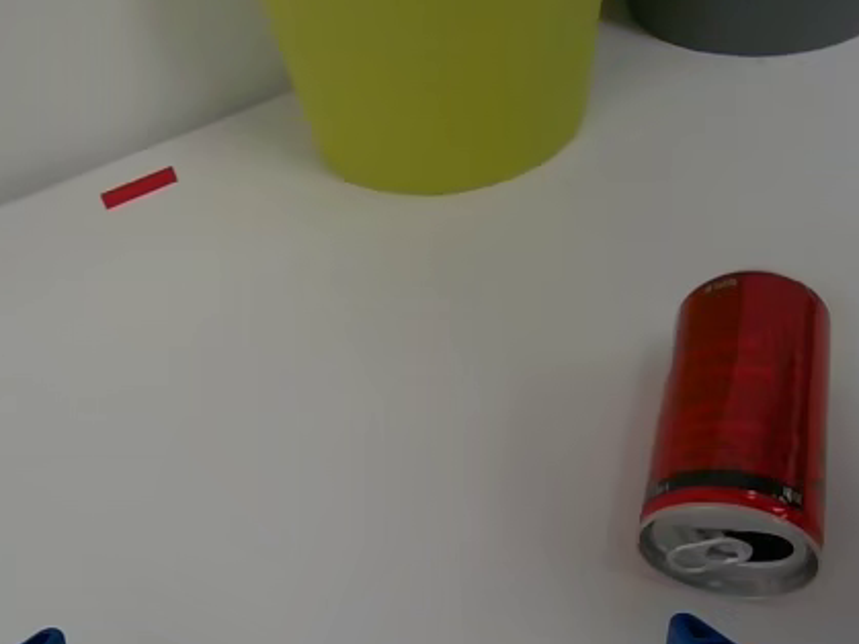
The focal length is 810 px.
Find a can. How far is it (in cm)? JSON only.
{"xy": [737, 468], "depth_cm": 23.5}
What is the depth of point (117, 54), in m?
0.466
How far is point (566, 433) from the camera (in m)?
0.312
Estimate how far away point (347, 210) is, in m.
0.429
